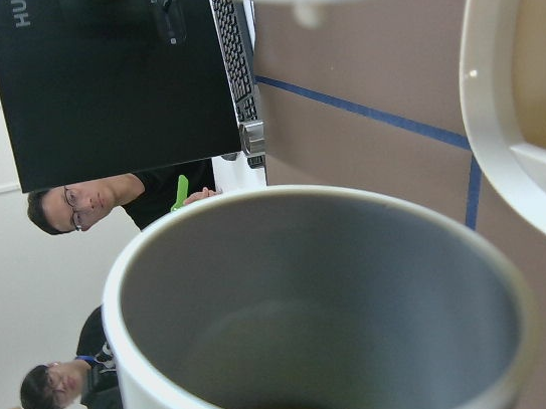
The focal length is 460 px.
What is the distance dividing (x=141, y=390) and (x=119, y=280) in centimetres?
3.1

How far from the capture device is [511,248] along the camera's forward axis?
0.34 metres

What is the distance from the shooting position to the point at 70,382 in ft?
5.68

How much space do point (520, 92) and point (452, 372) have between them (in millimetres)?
99

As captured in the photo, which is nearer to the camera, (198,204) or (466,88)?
(198,204)

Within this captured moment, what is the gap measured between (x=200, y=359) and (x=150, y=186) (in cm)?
148.9

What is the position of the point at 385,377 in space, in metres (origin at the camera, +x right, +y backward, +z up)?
(0.031, -0.129, -0.047)

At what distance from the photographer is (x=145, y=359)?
0.09 m

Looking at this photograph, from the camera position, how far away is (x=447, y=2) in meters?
0.33

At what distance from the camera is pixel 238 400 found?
0.13 metres

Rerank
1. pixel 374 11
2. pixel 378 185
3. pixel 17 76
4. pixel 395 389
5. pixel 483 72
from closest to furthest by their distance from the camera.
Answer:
pixel 395 389 < pixel 483 72 < pixel 374 11 < pixel 378 185 < pixel 17 76

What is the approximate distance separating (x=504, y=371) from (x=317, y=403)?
0.06 m

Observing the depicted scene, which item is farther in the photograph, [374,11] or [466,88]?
[374,11]

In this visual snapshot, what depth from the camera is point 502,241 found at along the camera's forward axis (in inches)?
13.44

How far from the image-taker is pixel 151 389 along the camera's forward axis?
3.01 inches

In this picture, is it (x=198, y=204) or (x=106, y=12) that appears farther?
(x=106, y=12)

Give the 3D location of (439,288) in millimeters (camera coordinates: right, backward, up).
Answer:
(44, -126, -22)

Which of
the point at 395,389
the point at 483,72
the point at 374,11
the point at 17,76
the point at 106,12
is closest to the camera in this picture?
the point at 395,389

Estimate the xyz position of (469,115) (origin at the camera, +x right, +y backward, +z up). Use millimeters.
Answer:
(67, -161, 31)

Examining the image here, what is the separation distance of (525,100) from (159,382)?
0.488 feet

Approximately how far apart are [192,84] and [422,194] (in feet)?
1.36

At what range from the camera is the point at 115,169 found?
2.135 feet

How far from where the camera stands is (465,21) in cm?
15.3
